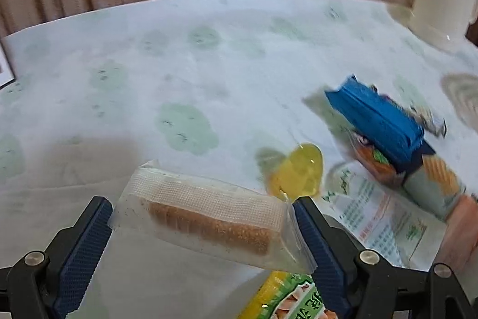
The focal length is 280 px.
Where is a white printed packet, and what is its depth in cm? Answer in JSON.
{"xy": [209, 216], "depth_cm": 10.3}
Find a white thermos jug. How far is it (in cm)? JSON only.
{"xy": [433, 24], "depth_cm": 34.7}
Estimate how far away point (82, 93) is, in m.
0.29
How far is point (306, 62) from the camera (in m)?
0.32
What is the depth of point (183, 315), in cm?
13.9
